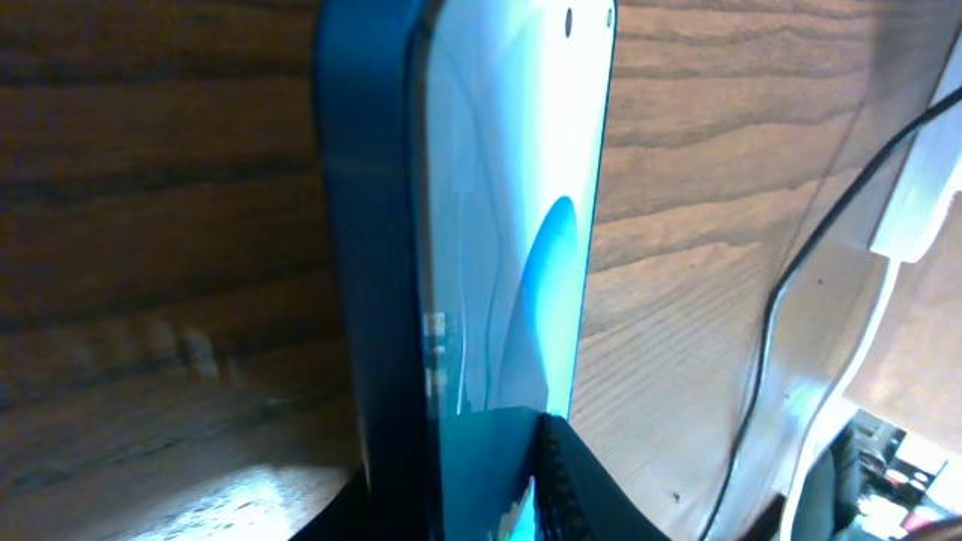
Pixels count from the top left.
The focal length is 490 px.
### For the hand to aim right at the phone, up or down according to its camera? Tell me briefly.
Move the hand up.

